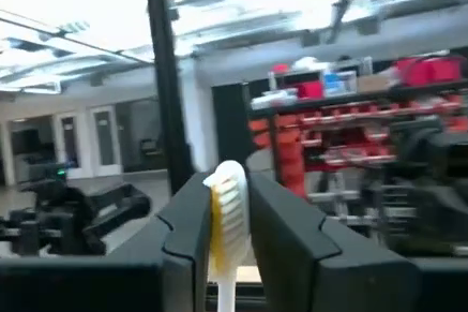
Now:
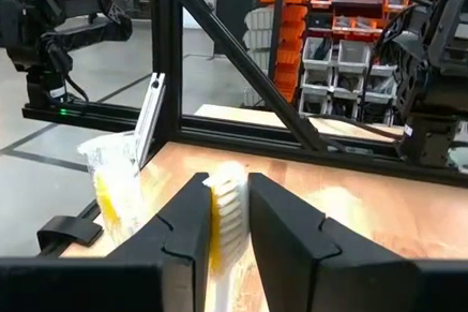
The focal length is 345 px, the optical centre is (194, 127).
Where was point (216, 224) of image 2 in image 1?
moved
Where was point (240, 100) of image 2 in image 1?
hidden
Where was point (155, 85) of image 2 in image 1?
hidden
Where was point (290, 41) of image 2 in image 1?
[293, 176]
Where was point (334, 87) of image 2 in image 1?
[346, 215]
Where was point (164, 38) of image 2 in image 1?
hidden
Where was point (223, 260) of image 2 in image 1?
moved
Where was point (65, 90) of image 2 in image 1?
hidden
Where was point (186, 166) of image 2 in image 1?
out of view
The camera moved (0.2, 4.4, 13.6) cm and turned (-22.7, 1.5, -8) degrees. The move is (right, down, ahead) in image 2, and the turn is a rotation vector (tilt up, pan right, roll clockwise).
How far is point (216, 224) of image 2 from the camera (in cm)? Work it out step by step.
Same point in image 1: it moved, so can't triangulate
Depth by eye ~ 9.8 cm
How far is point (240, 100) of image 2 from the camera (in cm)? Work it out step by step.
Same point in image 1: hidden, so can't triangulate
Depth by eye ~ 288.8 cm
